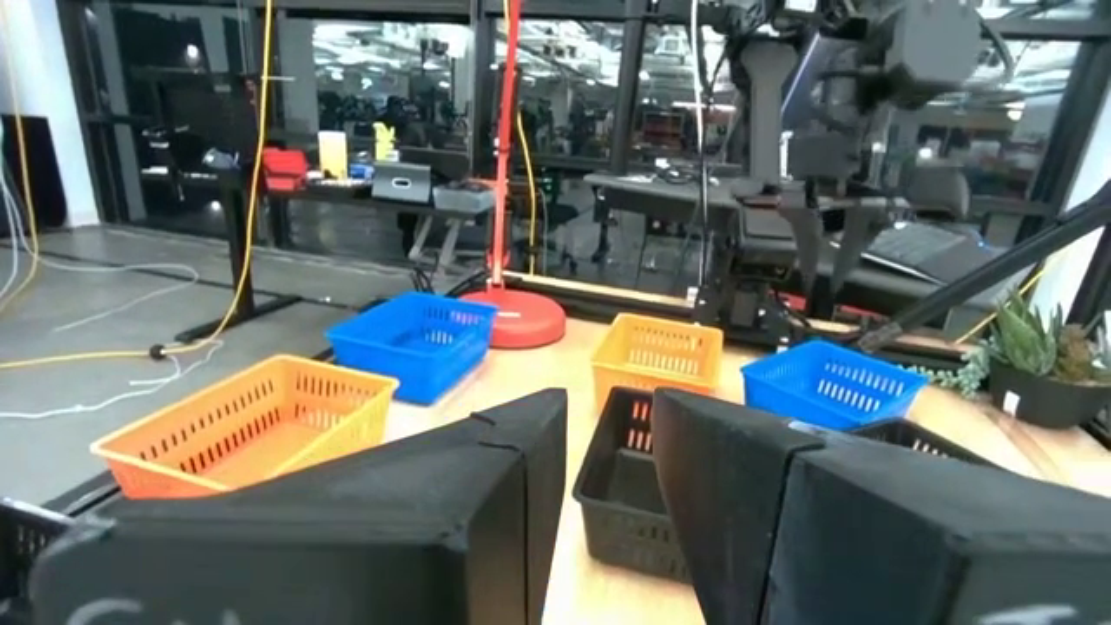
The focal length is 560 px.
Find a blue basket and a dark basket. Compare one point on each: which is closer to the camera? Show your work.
Blue basket: pixel (823, 384), depth ≈ 56.9 cm
Dark basket: pixel (631, 532), depth ≈ 32.8 cm
Compare the depths: 32.8 < 56.9
Closer: dark basket
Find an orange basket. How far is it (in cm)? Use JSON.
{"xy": [290, 415], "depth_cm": 47.0}
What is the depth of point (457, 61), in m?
2.717
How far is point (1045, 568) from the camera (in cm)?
3.8
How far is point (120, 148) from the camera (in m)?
3.096
